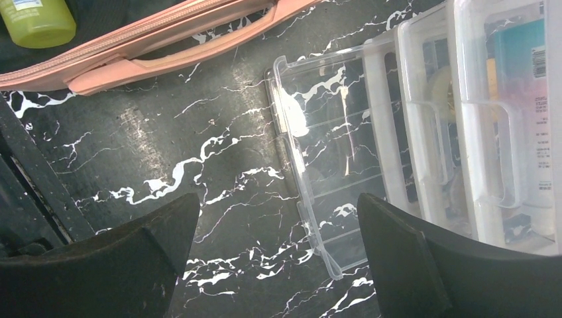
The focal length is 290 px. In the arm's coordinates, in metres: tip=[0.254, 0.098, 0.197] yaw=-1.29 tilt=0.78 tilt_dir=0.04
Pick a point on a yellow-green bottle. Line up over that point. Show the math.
Yellow-green bottle: pixel (40, 22)
Where the gripper would land: (241, 159)
Gap right in the image ≈ -0.163 m
Gap up in the image ≈ 0.121 m
Image right, in the arm's axes = (cos(yaw), sin(yaw)) = (cos(-1.29), sin(-1.29)) = (0.277, -0.961)
Image up, in the arm's axes = (-sin(yaw), cos(yaw)) = (0.961, 0.277)
Move = gap right × image right + gap up × image up = -0.163 × (0.277, -0.961) + 0.121 × (0.961, 0.277) = (0.071, 0.190) m
Target = tip + move = (0.254, 0.098) + (0.071, 0.190) = (0.325, 0.288) m
Length of the move = √(0.071² + 0.190²) = 0.203 m
Lined up before moving (within 0.02 m)? 0.203 ≥ 0.02, so no
